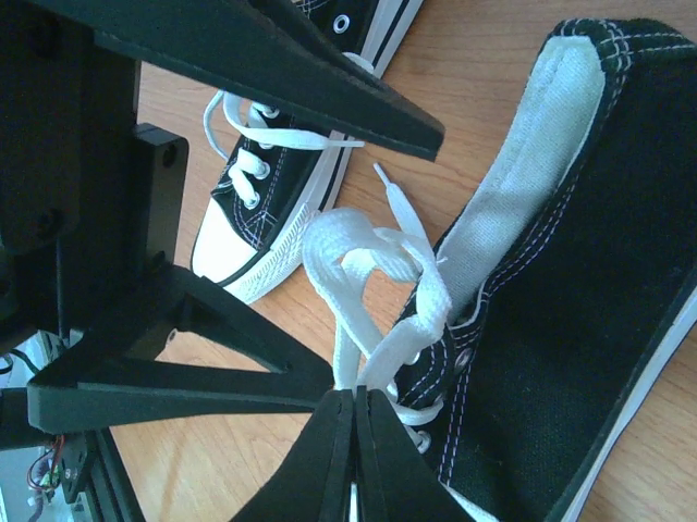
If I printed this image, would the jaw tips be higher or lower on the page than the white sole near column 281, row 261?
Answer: The jaw tips are lower in the image.
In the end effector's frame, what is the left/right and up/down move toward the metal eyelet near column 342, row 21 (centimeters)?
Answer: Shift 0.7 cm to the left and 8.8 cm up.
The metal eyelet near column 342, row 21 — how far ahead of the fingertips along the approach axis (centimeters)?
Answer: Around 16.9 cm forward.
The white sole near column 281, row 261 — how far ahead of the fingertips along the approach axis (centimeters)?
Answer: Around 14.0 cm forward.
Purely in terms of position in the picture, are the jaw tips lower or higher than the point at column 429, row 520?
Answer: In the picture, the jaw tips appear higher than the point at column 429, row 520.
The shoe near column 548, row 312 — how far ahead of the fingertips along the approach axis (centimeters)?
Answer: Around 3.6 cm forward.
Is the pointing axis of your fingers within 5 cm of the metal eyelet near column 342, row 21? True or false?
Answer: false
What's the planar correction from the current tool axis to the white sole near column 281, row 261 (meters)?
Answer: To center the white sole near column 281, row 261 on the tool axis, the gripper moves 0.041 m to the left and 0.031 m down.
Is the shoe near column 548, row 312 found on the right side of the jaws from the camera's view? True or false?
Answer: true
